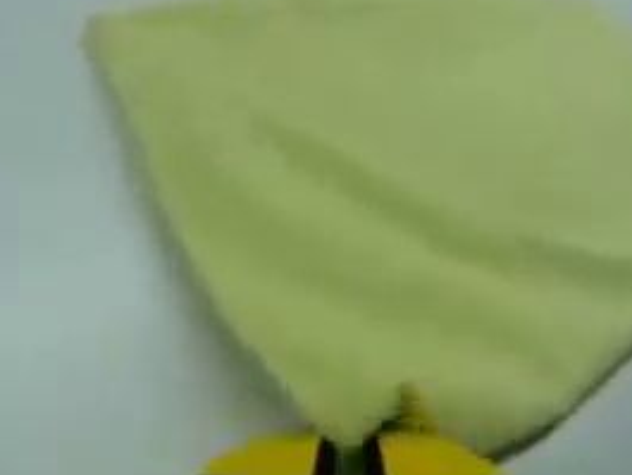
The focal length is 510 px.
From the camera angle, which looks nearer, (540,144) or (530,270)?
(530,270)

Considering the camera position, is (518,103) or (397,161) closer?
(397,161)

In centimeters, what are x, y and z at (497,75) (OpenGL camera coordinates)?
(8.7, 7.8, -22.4)

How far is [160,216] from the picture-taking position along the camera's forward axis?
147 millimetres

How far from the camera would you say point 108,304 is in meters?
0.131

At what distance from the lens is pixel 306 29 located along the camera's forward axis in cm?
19.9

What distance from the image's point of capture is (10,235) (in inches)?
5.14

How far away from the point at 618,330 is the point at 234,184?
0.506ft

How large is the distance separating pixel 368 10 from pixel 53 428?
0.690 feet

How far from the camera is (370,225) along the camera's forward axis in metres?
0.157

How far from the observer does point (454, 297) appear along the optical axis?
15.4 centimetres

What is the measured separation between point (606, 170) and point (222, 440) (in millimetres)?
207

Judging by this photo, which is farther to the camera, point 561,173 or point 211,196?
point 561,173

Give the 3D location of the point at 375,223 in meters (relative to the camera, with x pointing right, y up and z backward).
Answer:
(0.019, 0.005, -0.159)

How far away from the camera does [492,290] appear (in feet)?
0.524

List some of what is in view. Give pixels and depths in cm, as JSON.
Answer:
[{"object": "yellow garment", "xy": [420, 194], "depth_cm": 16.9}]

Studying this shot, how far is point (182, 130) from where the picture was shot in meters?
0.158

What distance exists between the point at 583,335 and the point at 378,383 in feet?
0.282
